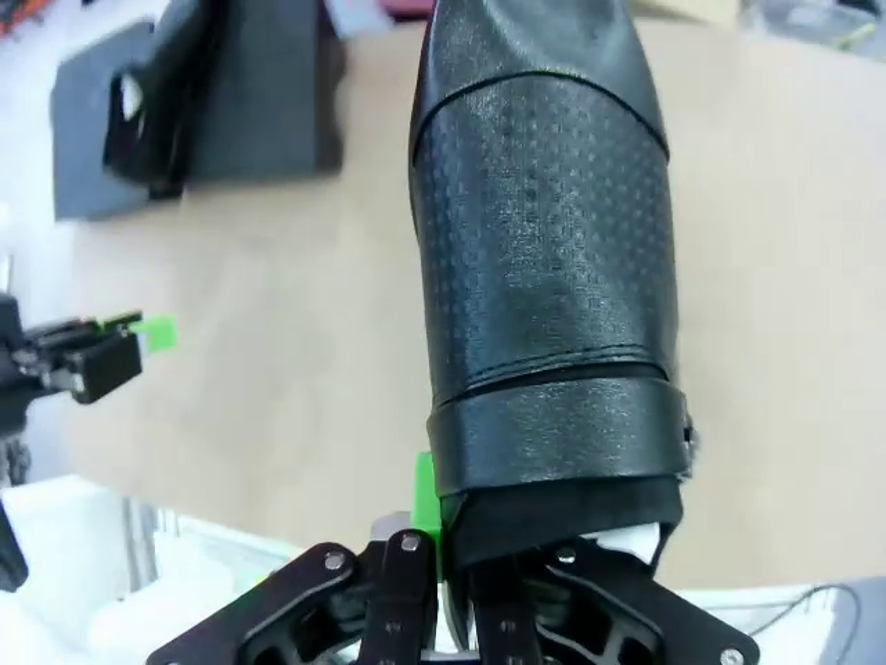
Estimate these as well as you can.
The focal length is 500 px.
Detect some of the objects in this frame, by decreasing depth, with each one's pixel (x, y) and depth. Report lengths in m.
1. dark gray foam block: [79, 100]; 0.495 m
2. dark gray foam block: [267, 112]; 0.450 m
3. black plastic part: [150, 148]; 0.421 m
4. black plastic part: [539, 184]; 0.108 m

